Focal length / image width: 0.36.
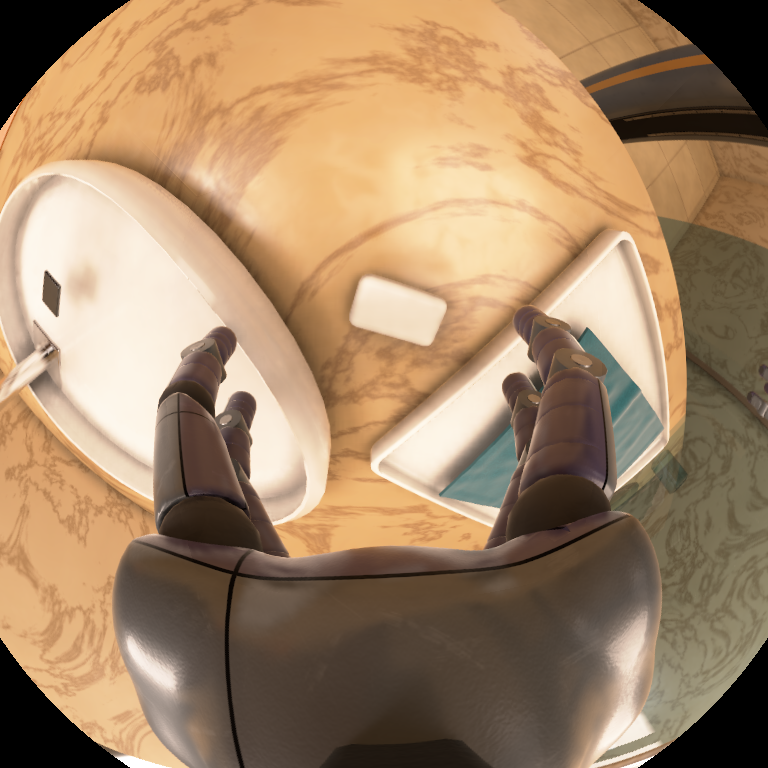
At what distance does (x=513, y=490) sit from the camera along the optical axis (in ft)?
0.31

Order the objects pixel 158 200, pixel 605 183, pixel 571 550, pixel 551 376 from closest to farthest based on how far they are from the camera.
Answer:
pixel 571 550
pixel 551 376
pixel 158 200
pixel 605 183

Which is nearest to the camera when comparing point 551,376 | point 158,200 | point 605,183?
point 551,376

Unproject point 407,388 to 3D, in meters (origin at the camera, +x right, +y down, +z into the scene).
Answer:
(0.024, 0.005, 0.279)

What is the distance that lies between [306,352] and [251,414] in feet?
0.36

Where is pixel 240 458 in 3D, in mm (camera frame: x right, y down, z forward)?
(-67, 35, 115)

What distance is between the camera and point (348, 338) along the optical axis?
0.25 m

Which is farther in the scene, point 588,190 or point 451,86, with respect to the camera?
point 588,190

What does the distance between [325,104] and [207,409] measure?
234 mm

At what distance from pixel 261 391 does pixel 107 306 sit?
8.38 inches

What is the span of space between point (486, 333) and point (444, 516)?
0.32m

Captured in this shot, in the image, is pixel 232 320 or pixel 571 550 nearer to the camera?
pixel 571 550

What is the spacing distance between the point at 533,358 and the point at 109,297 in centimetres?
37.6

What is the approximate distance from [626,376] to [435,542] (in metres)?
0.44

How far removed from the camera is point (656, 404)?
31.5 cm

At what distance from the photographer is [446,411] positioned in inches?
11.32

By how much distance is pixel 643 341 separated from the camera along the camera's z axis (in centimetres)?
25.0

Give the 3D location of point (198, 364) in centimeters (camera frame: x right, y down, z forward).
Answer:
(-7.5, -0.8, 9.5)

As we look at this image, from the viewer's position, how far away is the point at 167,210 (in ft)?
0.42

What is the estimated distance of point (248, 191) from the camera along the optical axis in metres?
0.17

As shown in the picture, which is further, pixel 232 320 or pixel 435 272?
pixel 435 272

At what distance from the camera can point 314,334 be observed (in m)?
0.24

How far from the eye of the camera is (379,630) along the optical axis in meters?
0.02
